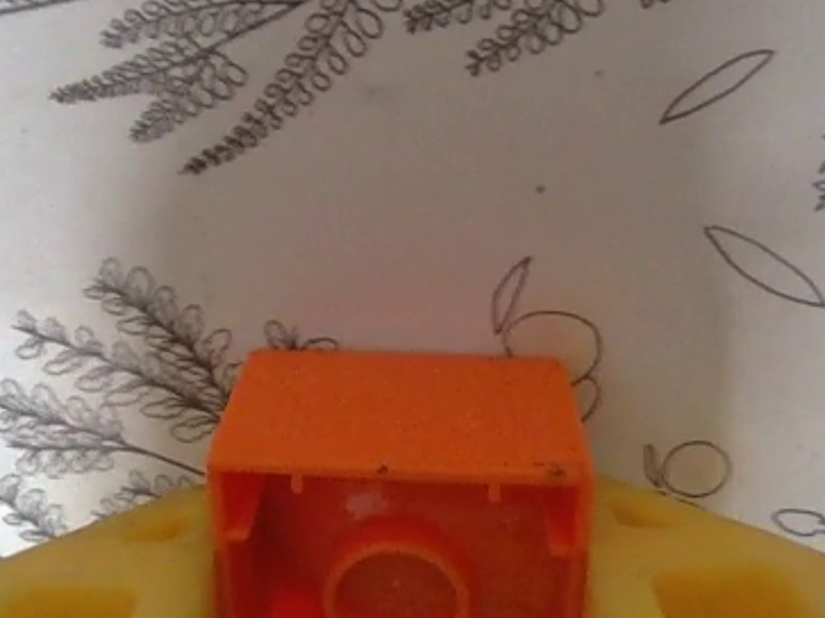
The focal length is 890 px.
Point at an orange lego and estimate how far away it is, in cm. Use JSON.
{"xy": [403, 496], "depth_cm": 8.3}
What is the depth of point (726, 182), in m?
0.082
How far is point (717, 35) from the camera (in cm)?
7.8
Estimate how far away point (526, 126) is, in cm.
8.1
